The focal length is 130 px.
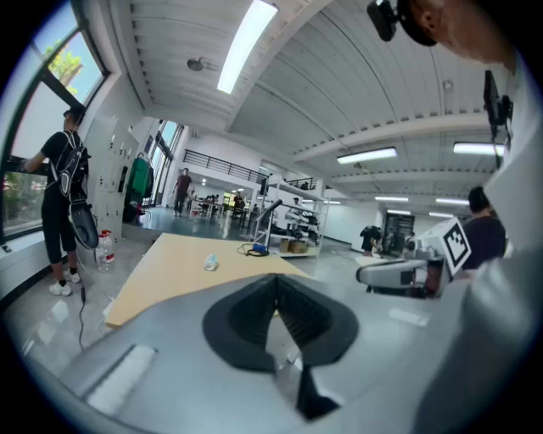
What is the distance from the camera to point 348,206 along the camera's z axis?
5.259 m

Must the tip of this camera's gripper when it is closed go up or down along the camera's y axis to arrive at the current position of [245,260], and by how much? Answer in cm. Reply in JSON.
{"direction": "down", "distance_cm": 28.6}

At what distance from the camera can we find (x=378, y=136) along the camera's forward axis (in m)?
1.404

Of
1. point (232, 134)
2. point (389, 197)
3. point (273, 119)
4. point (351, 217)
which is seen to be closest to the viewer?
point (273, 119)

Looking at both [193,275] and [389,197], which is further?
[389,197]

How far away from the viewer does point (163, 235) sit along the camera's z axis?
875 millimetres

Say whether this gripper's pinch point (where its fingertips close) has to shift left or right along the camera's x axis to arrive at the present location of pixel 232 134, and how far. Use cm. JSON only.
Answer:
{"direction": "left", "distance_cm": 87.4}

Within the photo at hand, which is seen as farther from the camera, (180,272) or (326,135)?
(326,135)

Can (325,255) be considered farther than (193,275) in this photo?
Yes

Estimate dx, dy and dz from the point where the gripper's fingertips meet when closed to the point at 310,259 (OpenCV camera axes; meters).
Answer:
(1.062, 1.243, 3.250)

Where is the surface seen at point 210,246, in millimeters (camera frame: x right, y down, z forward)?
(-516, 272, 981)

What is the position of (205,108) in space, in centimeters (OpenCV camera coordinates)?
(-126.6, -198.9, 183.2)

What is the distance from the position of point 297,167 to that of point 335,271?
294.2cm

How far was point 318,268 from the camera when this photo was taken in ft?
9.314

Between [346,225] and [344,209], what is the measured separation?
0.703 metres

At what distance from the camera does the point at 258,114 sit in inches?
75.81

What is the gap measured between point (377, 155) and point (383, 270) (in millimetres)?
2435

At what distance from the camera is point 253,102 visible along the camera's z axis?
1.642 metres

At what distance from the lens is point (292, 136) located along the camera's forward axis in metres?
2.434

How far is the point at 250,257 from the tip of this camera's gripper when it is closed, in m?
0.909

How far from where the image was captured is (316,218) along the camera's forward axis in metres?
3.410

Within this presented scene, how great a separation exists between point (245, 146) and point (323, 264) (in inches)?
141.35

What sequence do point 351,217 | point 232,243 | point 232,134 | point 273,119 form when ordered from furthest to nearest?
point 351,217
point 232,134
point 273,119
point 232,243

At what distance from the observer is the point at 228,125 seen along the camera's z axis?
6.966ft

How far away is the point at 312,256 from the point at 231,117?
4040mm

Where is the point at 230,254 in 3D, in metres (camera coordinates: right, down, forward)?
(-0.323, 0.314, 0.916)

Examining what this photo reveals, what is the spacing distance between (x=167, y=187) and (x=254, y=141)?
14.437 ft
